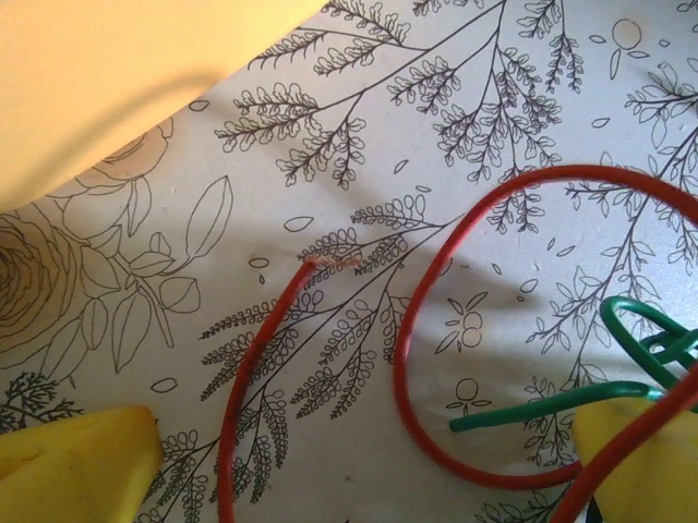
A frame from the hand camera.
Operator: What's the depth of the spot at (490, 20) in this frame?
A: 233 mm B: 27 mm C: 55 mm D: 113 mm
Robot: D
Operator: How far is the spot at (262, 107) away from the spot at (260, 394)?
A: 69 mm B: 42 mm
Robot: A
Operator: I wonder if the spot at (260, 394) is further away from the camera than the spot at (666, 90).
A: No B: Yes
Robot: A
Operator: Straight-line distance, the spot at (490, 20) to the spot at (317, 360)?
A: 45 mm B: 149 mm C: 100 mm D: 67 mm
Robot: C
